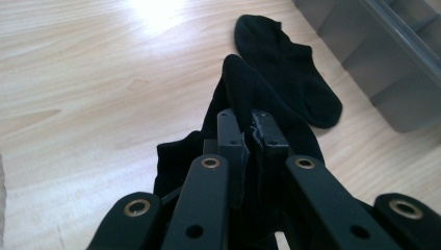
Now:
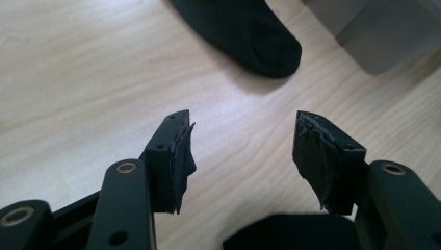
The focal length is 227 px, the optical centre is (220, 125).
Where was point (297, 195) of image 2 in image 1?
hidden
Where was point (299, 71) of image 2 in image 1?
[338, 124]
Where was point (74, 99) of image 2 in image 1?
[175, 128]
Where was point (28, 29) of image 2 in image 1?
[147, 74]
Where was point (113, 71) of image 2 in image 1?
[202, 110]
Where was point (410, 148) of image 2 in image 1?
[431, 199]
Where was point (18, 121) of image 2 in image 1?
[139, 139]
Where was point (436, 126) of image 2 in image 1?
out of view
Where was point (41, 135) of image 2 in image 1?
[153, 151]
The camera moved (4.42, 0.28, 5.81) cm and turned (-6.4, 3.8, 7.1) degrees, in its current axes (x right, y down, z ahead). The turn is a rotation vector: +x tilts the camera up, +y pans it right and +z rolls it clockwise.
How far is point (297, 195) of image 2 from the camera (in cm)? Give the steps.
Match in image 1: hidden, so can't triangulate
Estimated depth ≈ 16.8 cm
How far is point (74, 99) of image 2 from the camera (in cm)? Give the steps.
Match in image 1: (175, 128)
Lens distortion: small
Without the rotation = (175, 128) rotated by (6.4, -3.8, -7.1) degrees = (158, 109)
Parallax in x = 158 - 74 = 84 px
Pixels from centre = 158 - 220 = -62 px
Depth = (focal length * move right - pixels from centre * move ahead) / parallax = (227 * 4.42 - (-62) * 5.81) / 84 = (1003.34 - (-360.22)) / 84 = 1363.56 / 84 = 16.2 cm
